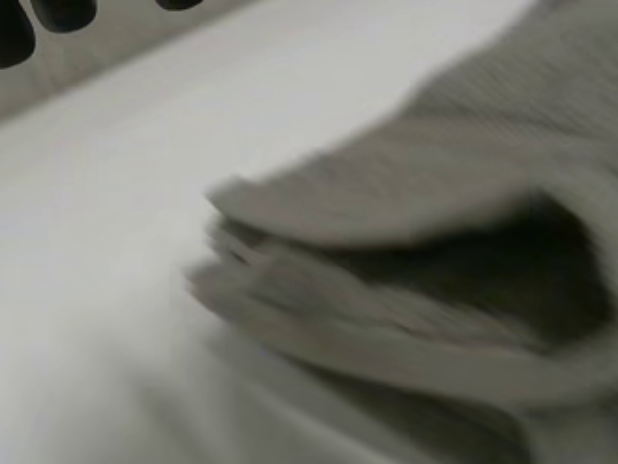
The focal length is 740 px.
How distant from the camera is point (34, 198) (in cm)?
50.5

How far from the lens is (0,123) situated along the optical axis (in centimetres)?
63.9

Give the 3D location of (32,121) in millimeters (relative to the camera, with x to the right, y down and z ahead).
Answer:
(-237, -95, 626)

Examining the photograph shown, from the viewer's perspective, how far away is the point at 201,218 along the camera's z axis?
42.9 centimetres

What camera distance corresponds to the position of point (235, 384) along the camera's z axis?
32.1 cm

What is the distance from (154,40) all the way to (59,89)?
0.103 m

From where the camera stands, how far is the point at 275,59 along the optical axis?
0.601m

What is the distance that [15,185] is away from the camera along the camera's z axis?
20.85 inches

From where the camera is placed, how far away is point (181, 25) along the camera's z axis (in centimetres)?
71.1

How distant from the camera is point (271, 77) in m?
0.570

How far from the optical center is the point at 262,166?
1.512 ft

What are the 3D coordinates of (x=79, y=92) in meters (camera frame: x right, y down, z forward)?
(-0.205, -0.124, 0.654)

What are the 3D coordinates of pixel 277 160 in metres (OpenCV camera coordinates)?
(-0.020, -0.044, 0.461)
